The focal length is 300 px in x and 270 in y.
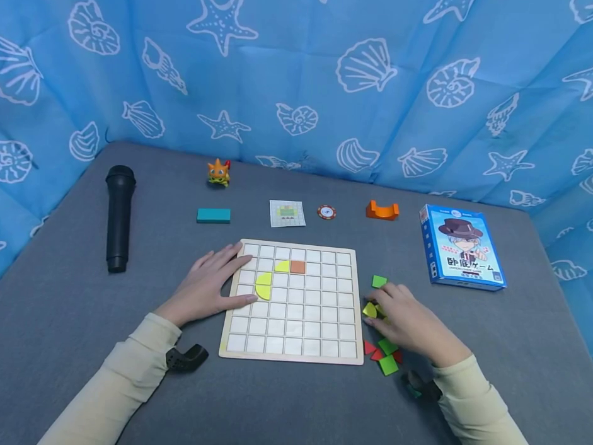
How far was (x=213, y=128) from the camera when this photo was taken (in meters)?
0.620

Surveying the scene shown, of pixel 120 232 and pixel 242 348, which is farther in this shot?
pixel 120 232

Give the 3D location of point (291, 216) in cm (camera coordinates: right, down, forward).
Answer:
(-1.0, -1.3, 61.7)

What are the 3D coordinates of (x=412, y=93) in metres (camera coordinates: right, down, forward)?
(0.197, -0.245, 0.503)

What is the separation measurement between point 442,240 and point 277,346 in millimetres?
385

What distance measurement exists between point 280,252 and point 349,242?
0.141 meters

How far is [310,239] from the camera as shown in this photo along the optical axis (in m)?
0.590

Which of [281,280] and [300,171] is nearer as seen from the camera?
[281,280]

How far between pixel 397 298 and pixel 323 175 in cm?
36.8

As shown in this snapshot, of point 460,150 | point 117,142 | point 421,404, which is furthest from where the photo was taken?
point 117,142

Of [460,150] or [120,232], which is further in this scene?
[460,150]

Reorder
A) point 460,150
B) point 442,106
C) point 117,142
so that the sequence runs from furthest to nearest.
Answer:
point 117,142
point 460,150
point 442,106

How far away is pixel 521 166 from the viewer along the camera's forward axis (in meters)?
0.606

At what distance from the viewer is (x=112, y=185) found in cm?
57.3

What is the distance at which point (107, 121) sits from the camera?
25.37 inches

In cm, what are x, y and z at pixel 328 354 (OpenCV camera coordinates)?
(5.1, 23.0, 47.0)

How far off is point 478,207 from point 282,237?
1.584 ft

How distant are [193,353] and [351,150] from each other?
495 millimetres

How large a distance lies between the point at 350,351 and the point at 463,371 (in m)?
0.162

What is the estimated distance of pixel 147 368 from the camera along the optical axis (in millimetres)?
376

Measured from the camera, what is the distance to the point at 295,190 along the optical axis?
67.1 cm

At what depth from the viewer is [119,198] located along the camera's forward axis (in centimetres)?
56.2

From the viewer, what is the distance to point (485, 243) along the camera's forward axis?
1.945ft
